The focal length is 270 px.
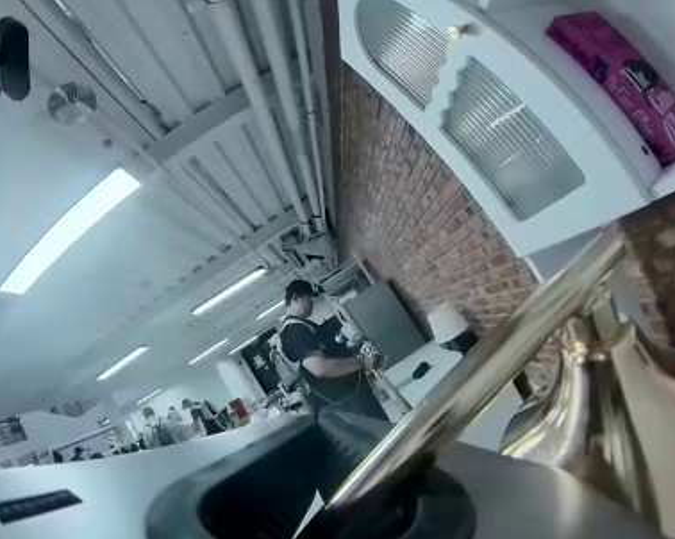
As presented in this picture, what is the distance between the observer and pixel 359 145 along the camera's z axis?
1.627 m

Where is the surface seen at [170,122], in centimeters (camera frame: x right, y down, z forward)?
(-104.9, -95.5, 142.2)

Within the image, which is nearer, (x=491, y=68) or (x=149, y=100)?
(x=491, y=68)

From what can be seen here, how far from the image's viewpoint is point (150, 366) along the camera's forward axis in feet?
11.191

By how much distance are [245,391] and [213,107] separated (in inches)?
148.73

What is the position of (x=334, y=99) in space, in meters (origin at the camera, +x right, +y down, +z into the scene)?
(-0.005, -1.046, 1.504)

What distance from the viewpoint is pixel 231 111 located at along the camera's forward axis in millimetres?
1482

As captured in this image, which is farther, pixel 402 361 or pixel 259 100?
pixel 402 361

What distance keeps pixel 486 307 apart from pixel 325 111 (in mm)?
1599

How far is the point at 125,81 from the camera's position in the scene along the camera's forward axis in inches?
39.81

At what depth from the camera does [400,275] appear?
7.859 feet

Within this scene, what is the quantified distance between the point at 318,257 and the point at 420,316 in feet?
5.686

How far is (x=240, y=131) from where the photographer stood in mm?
1866

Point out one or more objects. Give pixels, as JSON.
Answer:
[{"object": "thin stem", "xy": [502, 363]}]

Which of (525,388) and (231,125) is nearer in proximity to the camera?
(525,388)

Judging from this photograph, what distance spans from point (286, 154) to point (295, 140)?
0.193 m

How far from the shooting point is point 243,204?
2.756m

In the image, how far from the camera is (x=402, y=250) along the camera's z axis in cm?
205.0
